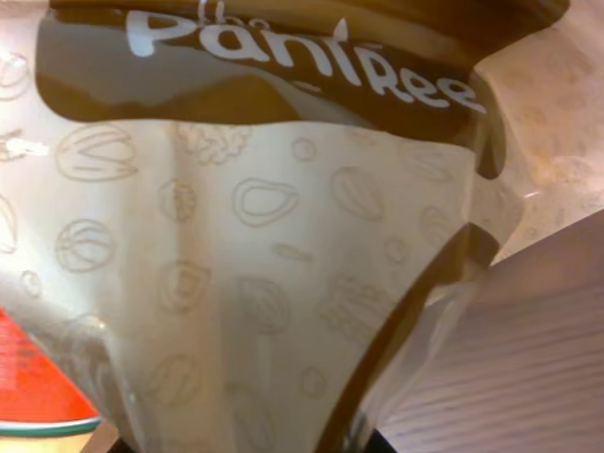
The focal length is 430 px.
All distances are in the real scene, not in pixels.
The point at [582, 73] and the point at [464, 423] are 135 millimeters apart.
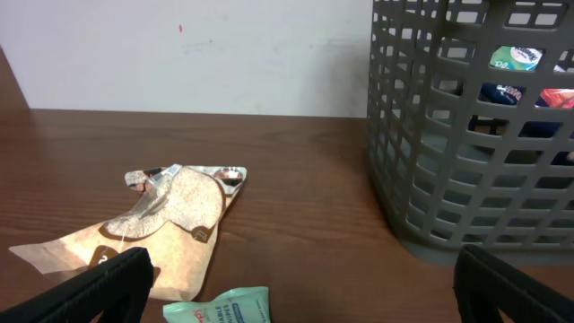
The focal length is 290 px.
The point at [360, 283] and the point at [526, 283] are 235 millimeters apart.
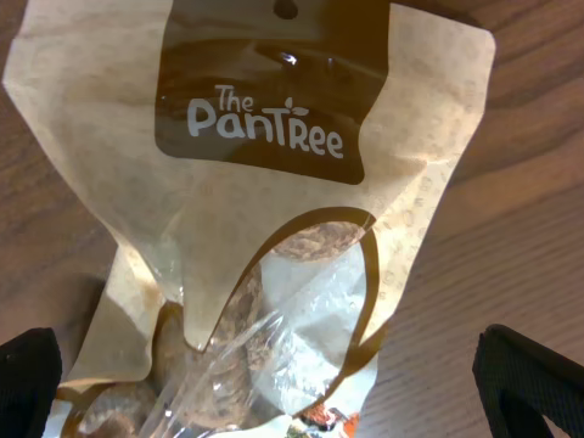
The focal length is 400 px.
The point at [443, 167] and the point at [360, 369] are 87 millimeters apart.
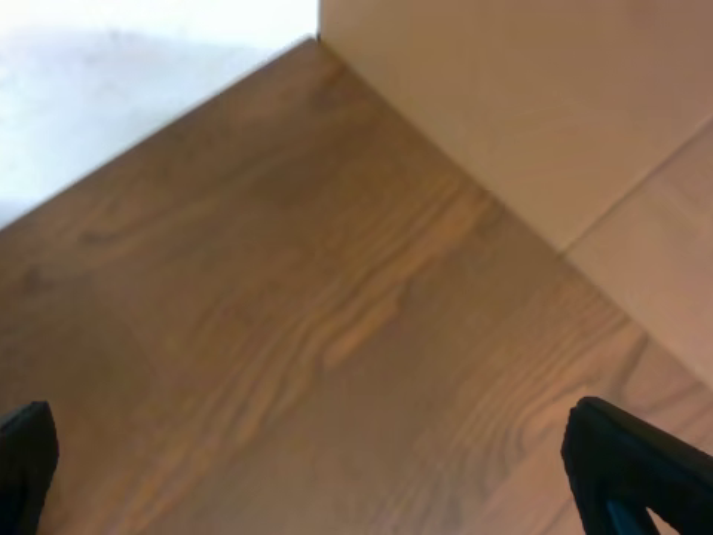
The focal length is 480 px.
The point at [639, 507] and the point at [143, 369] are 459 millimeters apart.
